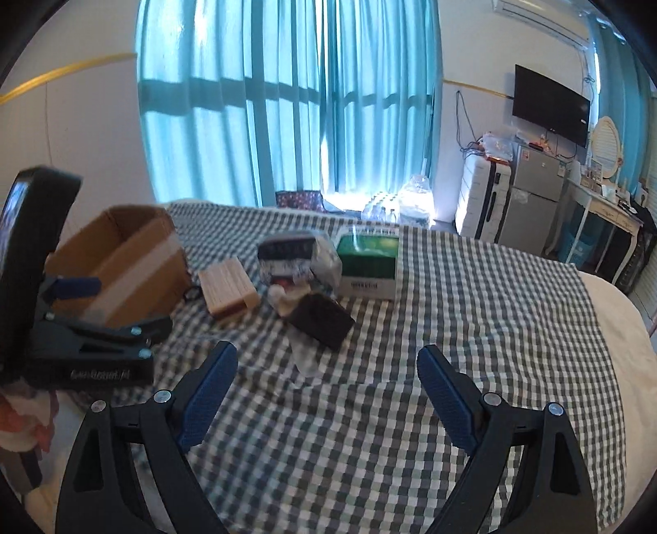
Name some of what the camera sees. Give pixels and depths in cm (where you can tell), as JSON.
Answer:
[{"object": "small fridge", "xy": [534, 193], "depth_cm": 110.5}, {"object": "dark wallet-like pouch", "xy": [322, 318], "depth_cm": 28.2}, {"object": "tan flat box", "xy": [228, 290], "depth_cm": 32.3}, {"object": "wall television", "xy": [550, 105]}, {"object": "open cardboard box", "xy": [119, 263], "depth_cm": 22.5}, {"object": "suitcase", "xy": [485, 206], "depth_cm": 130.3}]

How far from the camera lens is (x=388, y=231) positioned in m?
0.333

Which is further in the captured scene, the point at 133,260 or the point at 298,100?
the point at 298,100

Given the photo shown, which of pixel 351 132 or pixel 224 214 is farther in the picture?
pixel 351 132

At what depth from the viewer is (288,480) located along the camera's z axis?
0.164 meters

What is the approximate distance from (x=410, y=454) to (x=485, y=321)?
20.5 cm

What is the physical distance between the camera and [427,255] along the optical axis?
0.405 meters

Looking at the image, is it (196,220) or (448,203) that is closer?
(196,220)

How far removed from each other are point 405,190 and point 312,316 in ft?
4.404

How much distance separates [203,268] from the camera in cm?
40.5

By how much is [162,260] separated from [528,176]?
68.14 inches

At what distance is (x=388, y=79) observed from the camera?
1421 millimetres

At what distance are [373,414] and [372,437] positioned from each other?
0.080ft

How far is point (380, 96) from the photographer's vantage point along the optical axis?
4.990 ft

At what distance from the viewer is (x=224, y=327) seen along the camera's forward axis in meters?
0.308

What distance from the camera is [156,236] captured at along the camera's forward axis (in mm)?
277

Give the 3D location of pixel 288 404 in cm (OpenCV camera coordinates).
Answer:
(-3.9, 13.0, 22.9)

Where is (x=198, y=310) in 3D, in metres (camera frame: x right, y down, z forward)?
(-0.187, 0.051, 0.333)
